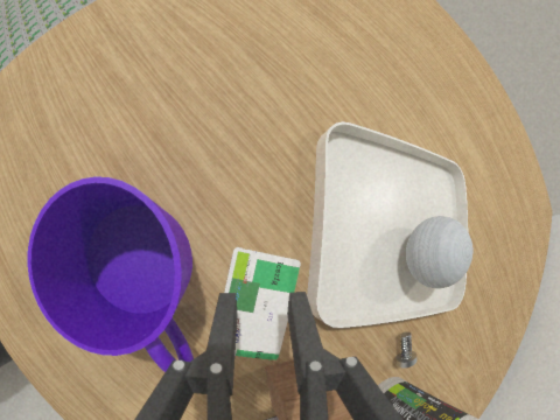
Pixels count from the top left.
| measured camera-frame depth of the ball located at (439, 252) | 17 cm |
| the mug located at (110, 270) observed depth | 15 cm |
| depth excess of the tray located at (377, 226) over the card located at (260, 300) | 4 cm |
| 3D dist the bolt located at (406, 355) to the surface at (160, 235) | 25 cm |
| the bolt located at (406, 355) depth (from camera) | 20 cm |
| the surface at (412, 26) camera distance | 32 cm |
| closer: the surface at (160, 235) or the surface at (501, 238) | The surface at (160, 235) |
